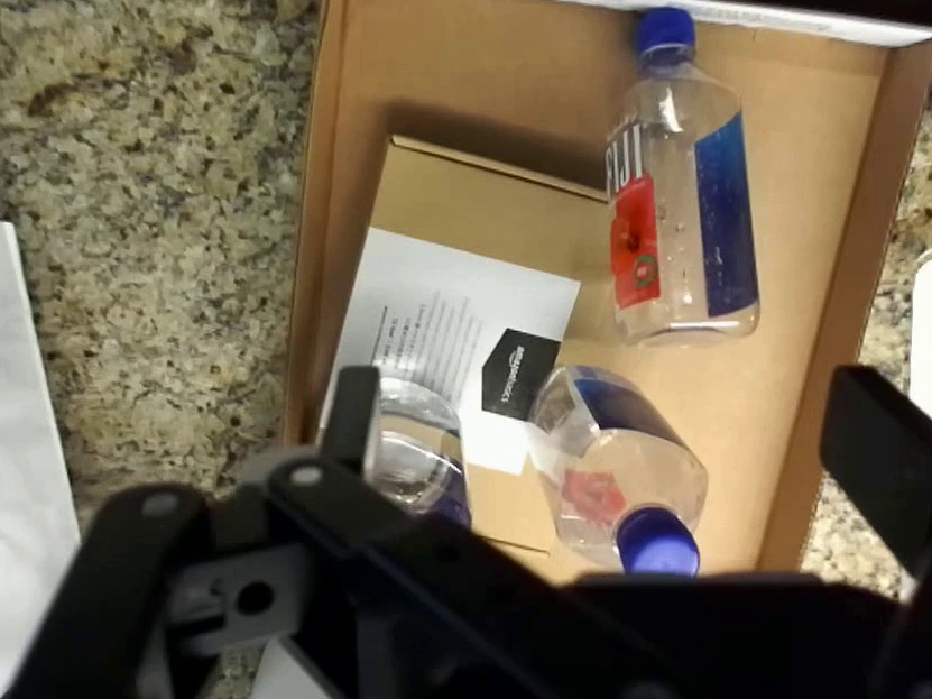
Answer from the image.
- in this photo, which way does the box at [477, 56] have to slide to end up at the blue-capped bottle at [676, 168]: right or left?
= right
- Quick check: is the blue-capped bottle less than 3.1 centimetres wide? (yes/no)
= no
